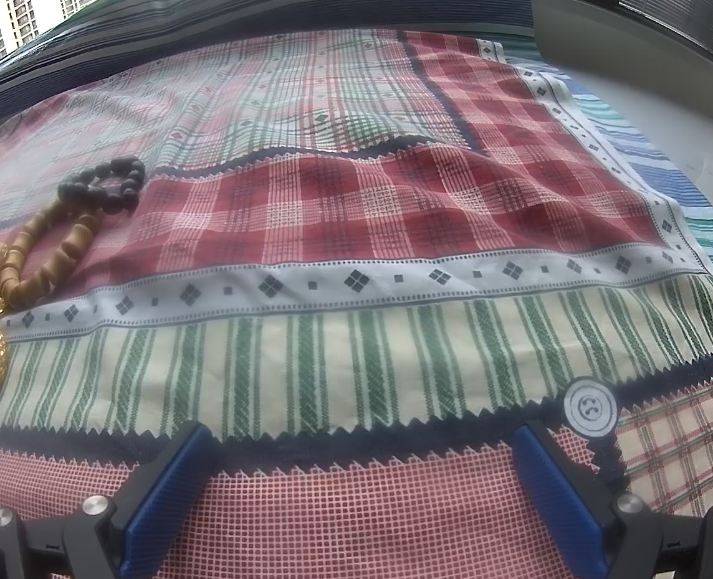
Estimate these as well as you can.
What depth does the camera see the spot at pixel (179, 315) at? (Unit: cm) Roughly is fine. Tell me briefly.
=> Approximately 13 centimetres.
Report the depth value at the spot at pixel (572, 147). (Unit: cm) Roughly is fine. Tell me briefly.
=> Estimated at 23 centimetres.
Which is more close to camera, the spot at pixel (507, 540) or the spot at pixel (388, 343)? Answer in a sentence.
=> The spot at pixel (507, 540) is the nearer one.
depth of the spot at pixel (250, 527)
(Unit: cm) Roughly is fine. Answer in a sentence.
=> I'd say 9 centimetres.
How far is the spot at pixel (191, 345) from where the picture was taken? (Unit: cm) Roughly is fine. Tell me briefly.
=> Roughly 13 centimetres.
